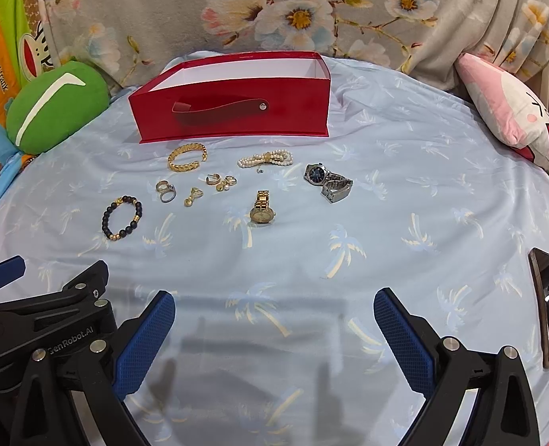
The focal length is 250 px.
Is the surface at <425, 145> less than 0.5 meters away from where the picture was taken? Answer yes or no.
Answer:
Yes
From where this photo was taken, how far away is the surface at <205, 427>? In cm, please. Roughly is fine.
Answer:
12 centimeters
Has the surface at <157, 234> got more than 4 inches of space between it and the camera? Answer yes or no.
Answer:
Yes
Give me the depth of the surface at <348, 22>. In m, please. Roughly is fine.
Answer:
0.48 meters
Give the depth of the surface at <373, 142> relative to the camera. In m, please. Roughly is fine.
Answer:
0.35 meters
